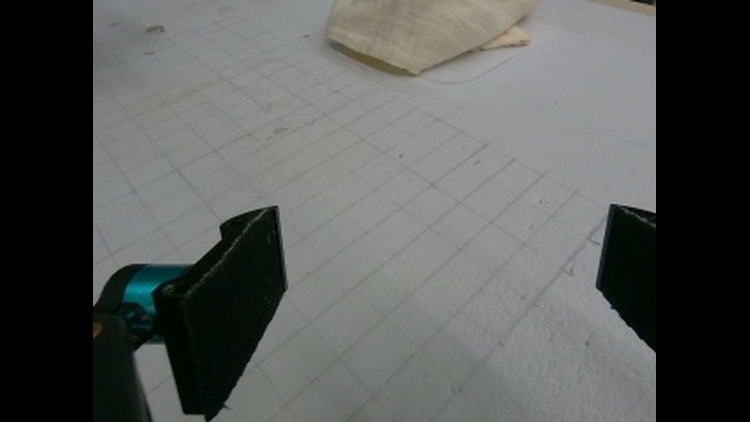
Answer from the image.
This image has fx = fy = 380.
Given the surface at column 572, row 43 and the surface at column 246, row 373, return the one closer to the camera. the surface at column 246, row 373
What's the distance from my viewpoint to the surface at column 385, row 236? 18.4 cm
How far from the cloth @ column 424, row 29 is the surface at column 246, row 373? 24.8 cm
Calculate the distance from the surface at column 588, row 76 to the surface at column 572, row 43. 5.7 cm
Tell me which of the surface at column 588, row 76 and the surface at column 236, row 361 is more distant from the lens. the surface at column 588, row 76
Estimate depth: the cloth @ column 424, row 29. 27.5 cm
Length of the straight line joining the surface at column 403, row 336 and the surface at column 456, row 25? 23.2 cm
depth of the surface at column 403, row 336 14.9 cm
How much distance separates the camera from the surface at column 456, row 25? 27.8 cm
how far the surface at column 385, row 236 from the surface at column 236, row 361 11.3 cm
